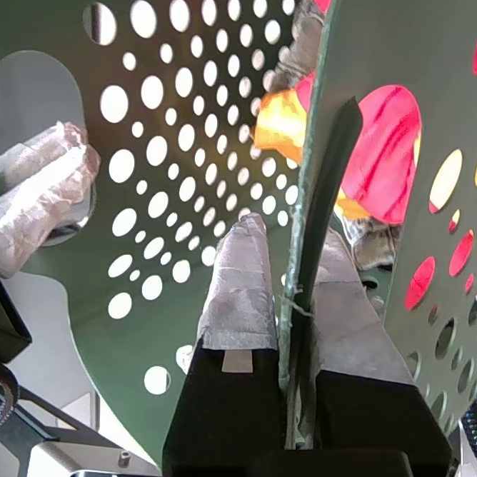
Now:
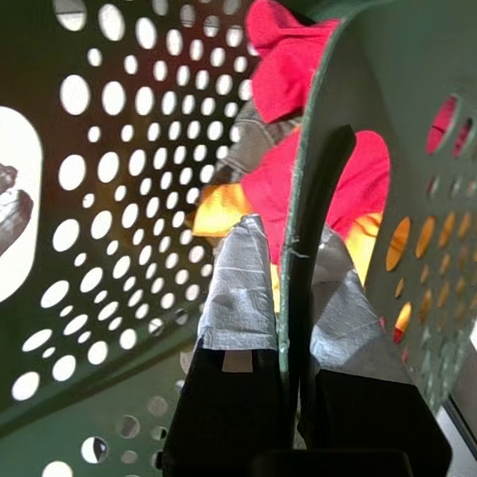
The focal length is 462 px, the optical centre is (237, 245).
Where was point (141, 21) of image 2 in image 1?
out of view
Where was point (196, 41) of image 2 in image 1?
out of view
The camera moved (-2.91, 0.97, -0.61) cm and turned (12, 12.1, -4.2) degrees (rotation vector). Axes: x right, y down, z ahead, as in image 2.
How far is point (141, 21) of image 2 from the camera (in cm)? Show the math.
Match in image 1: out of view, so can't triangulate
Depth ≈ 21.6 cm
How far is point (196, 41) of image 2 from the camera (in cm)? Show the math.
Match in image 1: out of view, so can't triangulate
Depth ≈ 25.6 cm
